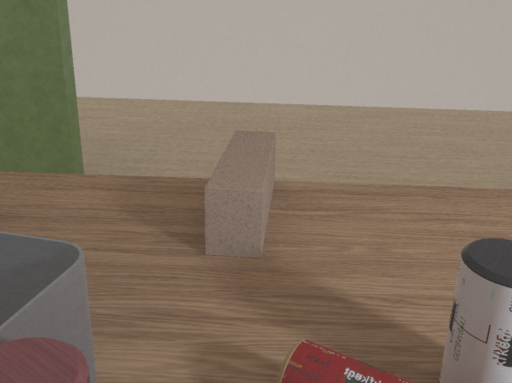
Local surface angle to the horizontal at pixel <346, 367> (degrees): 0
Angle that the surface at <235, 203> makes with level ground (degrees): 90
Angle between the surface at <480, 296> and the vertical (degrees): 0
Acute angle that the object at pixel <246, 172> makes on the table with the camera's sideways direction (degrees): 84
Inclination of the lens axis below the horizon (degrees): 23
